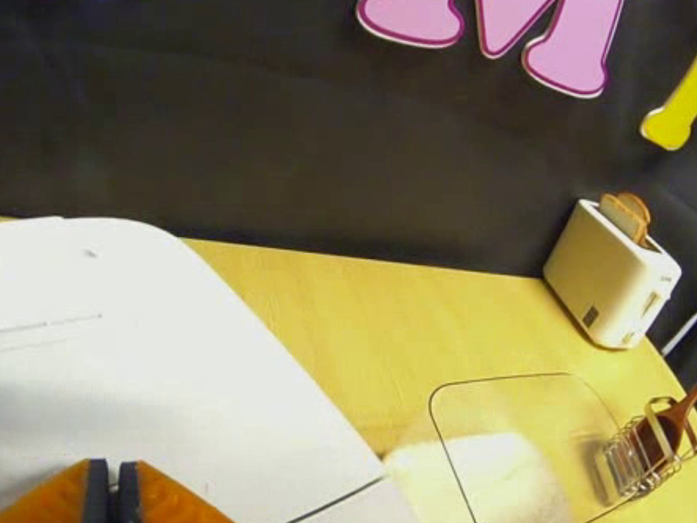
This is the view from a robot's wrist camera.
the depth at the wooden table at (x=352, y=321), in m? About 0.614 meters
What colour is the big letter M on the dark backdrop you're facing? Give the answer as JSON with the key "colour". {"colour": "pink"}
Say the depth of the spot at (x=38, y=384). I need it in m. About 0.162 meters
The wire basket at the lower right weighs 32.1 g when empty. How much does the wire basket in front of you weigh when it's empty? 32.1 g
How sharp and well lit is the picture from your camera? It's a bit soft and grainy, with the pale surfaces at the lower left looking very bright.
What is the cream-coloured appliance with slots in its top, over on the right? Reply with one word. Toaster
